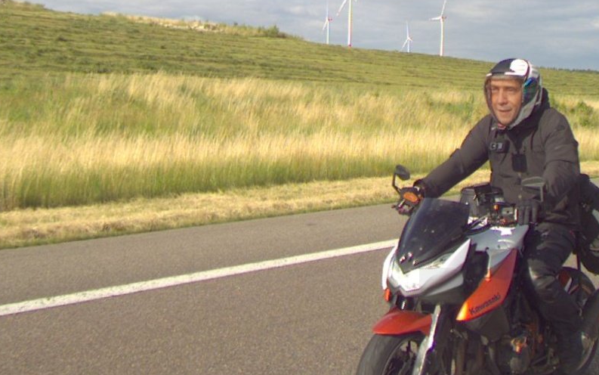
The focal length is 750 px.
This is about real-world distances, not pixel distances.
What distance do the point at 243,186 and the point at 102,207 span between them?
11.2ft

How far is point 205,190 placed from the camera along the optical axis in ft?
46.9

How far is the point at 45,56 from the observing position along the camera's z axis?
139 ft

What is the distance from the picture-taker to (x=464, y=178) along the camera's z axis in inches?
162

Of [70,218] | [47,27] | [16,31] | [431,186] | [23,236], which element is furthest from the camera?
[47,27]

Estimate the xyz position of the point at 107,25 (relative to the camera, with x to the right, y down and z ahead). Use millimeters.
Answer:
(-18037, -14545, 68255)

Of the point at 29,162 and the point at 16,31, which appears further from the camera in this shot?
the point at 16,31

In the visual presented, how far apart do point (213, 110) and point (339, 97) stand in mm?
13275

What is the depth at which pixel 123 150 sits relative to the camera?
1383 cm

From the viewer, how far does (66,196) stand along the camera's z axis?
12.5m

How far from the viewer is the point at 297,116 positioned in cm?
3279

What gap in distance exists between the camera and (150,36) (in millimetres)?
62837

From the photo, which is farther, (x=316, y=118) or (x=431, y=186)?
(x=316, y=118)

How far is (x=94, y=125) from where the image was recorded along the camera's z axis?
2197 cm

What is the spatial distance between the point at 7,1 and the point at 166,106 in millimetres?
54964

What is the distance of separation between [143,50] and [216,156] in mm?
37938

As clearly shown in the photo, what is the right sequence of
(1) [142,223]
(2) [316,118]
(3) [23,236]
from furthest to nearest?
(2) [316,118]
(1) [142,223]
(3) [23,236]

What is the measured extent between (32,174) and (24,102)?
53.6ft

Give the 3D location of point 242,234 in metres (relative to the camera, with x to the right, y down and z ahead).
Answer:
(-0.73, 0.56, 9.44)

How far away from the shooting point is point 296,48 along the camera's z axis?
7473 cm

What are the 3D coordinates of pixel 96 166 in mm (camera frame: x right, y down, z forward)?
(-3701, -360, 13454)

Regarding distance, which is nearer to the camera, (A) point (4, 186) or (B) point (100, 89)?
(A) point (4, 186)

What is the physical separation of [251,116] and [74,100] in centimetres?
669
